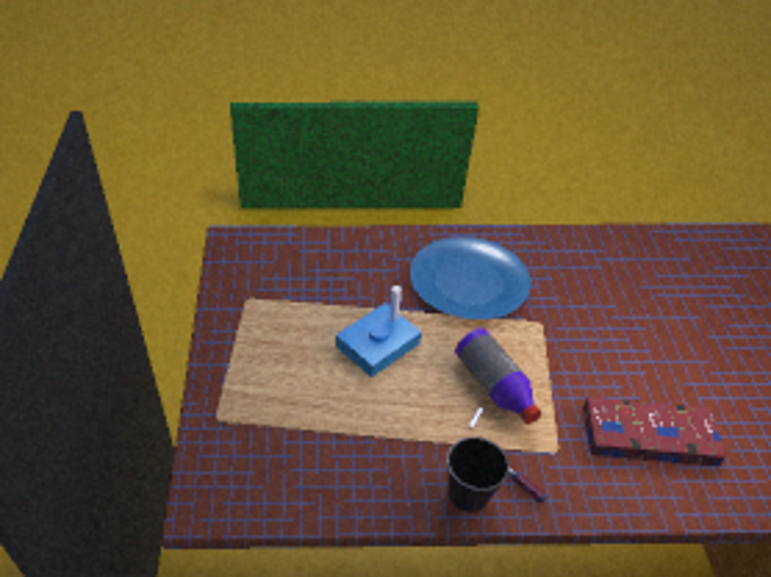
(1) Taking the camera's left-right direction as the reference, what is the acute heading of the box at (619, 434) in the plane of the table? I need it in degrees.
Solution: 3
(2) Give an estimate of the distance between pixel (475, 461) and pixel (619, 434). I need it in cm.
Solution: 23.1
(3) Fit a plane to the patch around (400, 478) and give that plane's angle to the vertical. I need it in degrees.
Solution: 90
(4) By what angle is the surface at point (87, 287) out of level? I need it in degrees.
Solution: 90
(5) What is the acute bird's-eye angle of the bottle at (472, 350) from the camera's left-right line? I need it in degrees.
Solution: 61
